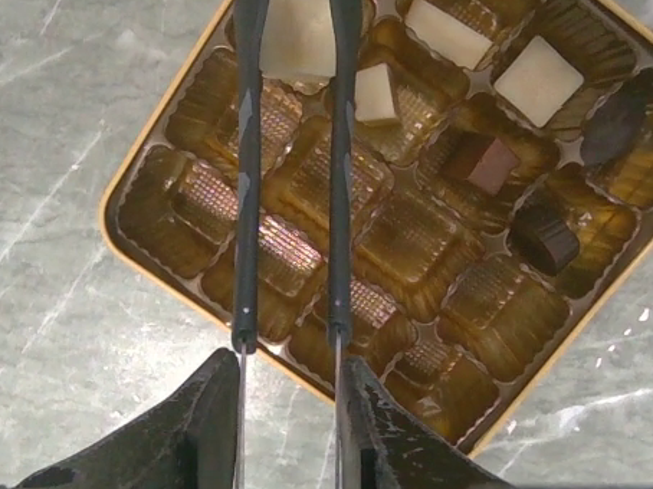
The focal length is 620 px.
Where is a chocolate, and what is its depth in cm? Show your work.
Location: (541, 239)
Edges: (516, 212), (568, 264)
Size in the image = sqrt((568 - 516)^2 + (264 - 212)^2) = 74 px
Real size ≈ 3.0 cm
Depth = focal length * real size / size in the image = 620 * 3.0 / 74 = 25.1 cm
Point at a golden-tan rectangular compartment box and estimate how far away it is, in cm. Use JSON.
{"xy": [465, 321], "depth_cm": 25.0}
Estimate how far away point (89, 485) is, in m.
0.070
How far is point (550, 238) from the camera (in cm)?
24.4
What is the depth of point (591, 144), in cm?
23.5
